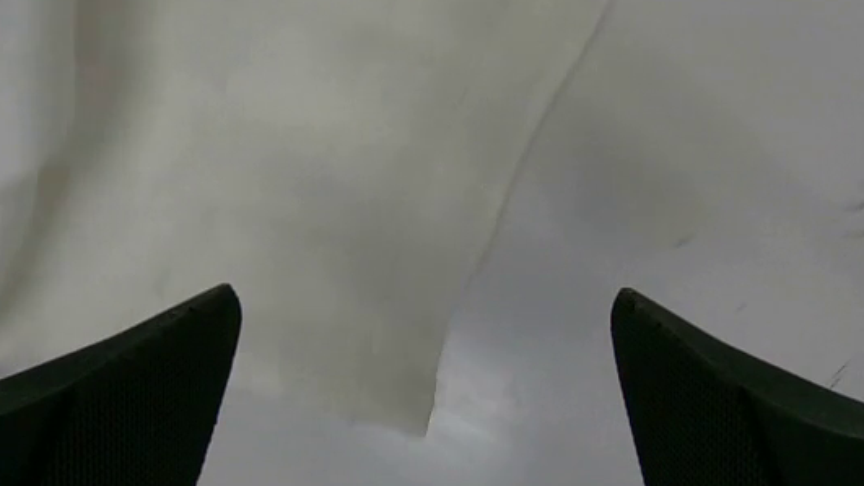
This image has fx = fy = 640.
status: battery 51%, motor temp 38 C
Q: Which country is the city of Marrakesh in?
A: Morocco
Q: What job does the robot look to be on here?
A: Probably handling or picking up cloth
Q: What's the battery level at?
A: The battery is at 51%.
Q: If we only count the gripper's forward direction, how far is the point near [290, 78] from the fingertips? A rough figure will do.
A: Approximately 10 cm.
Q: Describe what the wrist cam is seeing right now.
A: A pale, off-white piece of cloth lies on a light grey surface with a few dark marks, with two dark gripper fingers at the bottom corners.
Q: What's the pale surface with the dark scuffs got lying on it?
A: An off-white piece of fabric
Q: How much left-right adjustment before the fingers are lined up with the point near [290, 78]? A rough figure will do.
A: 5 cm to the left.
